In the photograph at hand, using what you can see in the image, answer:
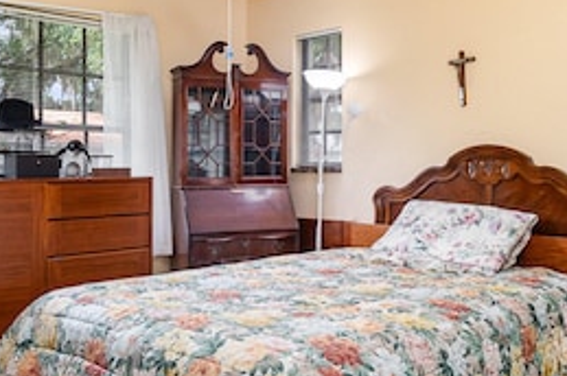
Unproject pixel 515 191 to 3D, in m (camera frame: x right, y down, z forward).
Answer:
(1.35, 0.02, 3.71)

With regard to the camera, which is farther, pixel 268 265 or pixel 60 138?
pixel 60 138

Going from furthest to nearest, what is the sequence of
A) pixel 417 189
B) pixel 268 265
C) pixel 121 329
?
pixel 417 189
pixel 268 265
pixel 121 329

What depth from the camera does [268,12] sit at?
5270 mm

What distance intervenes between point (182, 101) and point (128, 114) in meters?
0.41

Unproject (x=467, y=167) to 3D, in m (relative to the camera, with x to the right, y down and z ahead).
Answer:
(1.13, -0.12, 3.94)

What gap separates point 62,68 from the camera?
4.40 m

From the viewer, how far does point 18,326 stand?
2756mm

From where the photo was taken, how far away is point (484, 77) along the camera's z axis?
3930 millimetres

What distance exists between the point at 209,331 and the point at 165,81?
3.11 meters

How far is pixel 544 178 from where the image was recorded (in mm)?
3587

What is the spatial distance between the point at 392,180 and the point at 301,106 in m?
1.11

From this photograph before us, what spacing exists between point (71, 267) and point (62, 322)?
1.21 metres

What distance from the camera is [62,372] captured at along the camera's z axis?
2421 mm

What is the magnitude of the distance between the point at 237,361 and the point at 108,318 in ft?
2.41

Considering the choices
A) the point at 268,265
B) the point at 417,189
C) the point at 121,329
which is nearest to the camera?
the point at 121,329

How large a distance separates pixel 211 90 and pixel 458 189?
1.99m

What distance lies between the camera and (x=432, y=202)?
3.93 metres

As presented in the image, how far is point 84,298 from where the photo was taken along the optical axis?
105 inches

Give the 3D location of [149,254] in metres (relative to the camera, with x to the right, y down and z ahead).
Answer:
(-0.85, 0.43, 4.08)

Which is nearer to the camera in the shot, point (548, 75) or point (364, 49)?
point (548, 75)

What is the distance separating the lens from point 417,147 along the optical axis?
4.28 m
